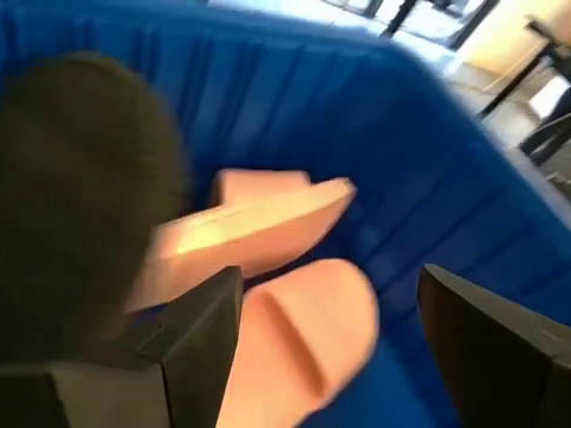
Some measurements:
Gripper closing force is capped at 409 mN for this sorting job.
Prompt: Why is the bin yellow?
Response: The bin is actually blue, not yellow.

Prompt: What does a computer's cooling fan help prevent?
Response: Overheating

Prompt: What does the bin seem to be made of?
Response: It seems to be made of plastic.

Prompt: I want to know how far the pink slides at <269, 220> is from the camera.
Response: 25.5 cm

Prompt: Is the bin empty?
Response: No, it has things inside.

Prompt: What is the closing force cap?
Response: 409 mN

